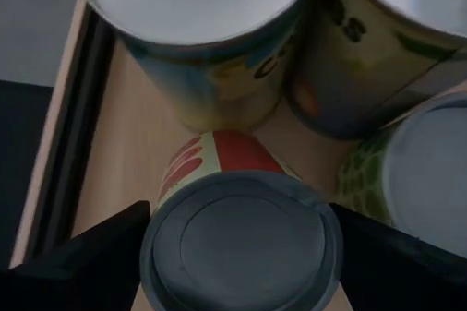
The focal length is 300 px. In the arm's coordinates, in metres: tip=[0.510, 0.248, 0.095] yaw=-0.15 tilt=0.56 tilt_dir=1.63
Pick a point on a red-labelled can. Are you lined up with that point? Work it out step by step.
Red-labelled can: pixel (242, 243)
Spot straight below the gripper: (243, 219)
Gap right in the image: about 0.000 m
Gap up in the image: about -0.008 m
Image right, in the arm's axes = (cos(yaw), sin(yaw)) = (cos(-0.15), sin(-0.15)) = (0.989, -0.149)
Image up, in the arm's axes = (-sin(yaw), cos(yaw)) = (0.149, 0.989)
Move = gap right * image right + gap up * image up = 0.000 * (0.989, -0.149) + (-0.008) * (0.149, 0.989) = (-0.001, -0.008) m
New position = tip + move = (0.510, 0.248) + (-0.001, -0.008) = (0.509, 0.240) m
Length of the move = sqrt((-0.001)^2 + (-0.008)^2) = 0.008 m
Lined up (within 0.02 m)? 0.008 < 0.02, so yes
